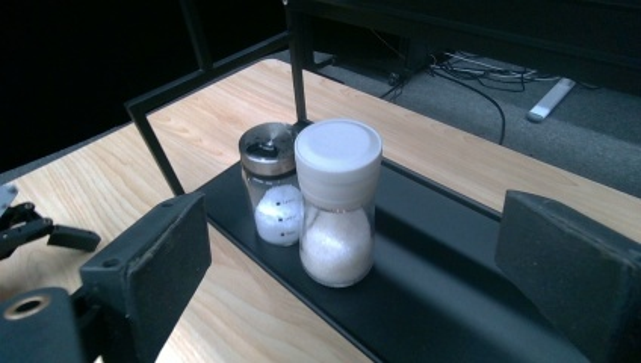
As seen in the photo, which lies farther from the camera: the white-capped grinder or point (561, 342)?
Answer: point (561, 342)
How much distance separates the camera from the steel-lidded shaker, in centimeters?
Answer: 26.5
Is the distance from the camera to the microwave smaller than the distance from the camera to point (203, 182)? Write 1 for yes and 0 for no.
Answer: no microwave in this image
